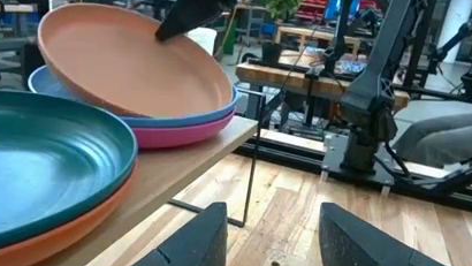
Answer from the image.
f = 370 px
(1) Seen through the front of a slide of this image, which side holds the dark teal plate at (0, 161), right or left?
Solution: Left.
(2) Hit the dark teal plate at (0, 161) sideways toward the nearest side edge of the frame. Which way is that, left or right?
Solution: Left.
